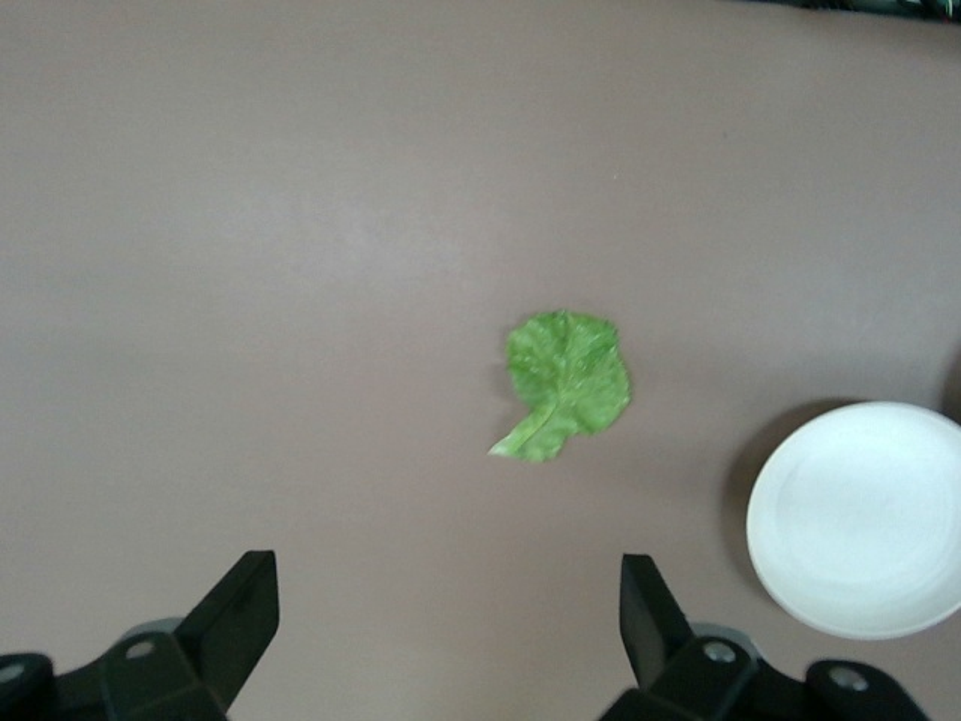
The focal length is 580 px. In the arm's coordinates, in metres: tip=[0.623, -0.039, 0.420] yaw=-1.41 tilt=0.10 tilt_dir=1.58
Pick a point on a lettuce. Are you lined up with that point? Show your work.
Lettuce: at (566, 380)
Where the gripper would land: (517, 397)
Offset right in the image ~ 0.049 m
Offset up in the image ~ 0.017 m
Image right, in the arm's axes = (cos(yaw), sin(yaw)) = (cos(-1.41), sin(-1.41)) = (0.160, -0.987)
Image up, in the arm's axes = (-sin(yaw), cos(yaw)) = (0.987, 0.160)
Move = offset right * image right + offset up * image up = 0.049 * (0.160, -0.987) + 0.017 * (0.987, 0.160) = (0.025, -0.046) m
Target = tip + move = (0.623, -0.039) + (0.025, -0.046) = (0.648, -0.085) m
Length of the move = sqrt(0.025**2 + (-0.046)**2) = 0.052 m
Lined up (within 0.02 m)? 0.052 >= 0.02, so no
